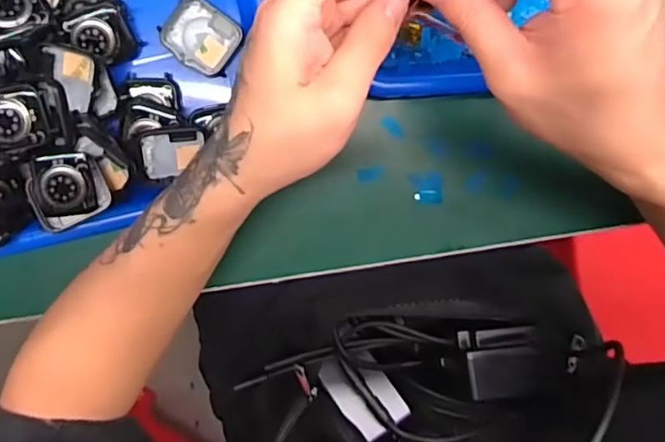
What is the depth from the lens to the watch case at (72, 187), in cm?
33.1
